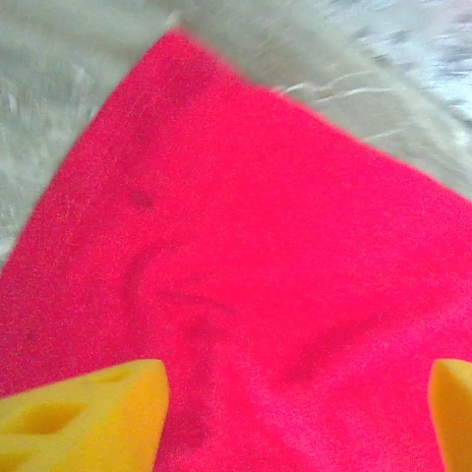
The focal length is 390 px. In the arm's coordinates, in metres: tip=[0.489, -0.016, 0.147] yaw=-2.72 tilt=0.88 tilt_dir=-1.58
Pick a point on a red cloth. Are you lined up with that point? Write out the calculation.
Red cloth: at (213, 233)
Going straight down, the gripper lands at: (188, 373)
Error right in the image: about 0.008 m
Error up in the image: about 0.077 m
Image right, in the arm's axes = (cos(yaw), sin(yaw)) = (cos(-2.72), sin(-2.72)) = (-0.912, -0.409)
Image up, in the arm's axes = (-sin(yaw), cos(yaw)) = (0.409, -0.912)
Move = error right * image right + error up * image up = 0.008 * (-0.912, -0.409) + 0.077 * (0.409, -0.912) = (0.024, -0.073) m
Goal = tip + move = (0.489, -0.016) + (0.024, -0.073) = (0.513, -0.089) m
Distance to move = sqrt(0.024^2 + (-0.073)^2) = 0.077 m
Lined up (within 0.02 m)? 0.077 >= 0.02, so no
